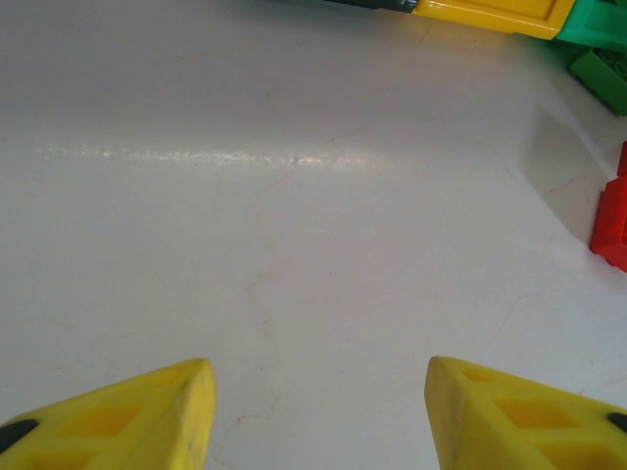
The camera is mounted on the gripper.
Input: Where would the green lego at pixel x=602, y=69 land, bottom or top, once the image is given a quarter-turn clockwise?
A. top B. bottom
Output: B. bottom
Input: If a marble started at the green lego at pixel x=602, y=69 and rolled straight toward the right edge of the photo, would it cross the photo's centre line?
A. no B. yes
Output: A. no
Input: Measured horizontally, which side edge of the photo is a longer distance from the yellow plastic bin at pixel x=539, y=19: left or right?
A. left B. right
Output: A. left
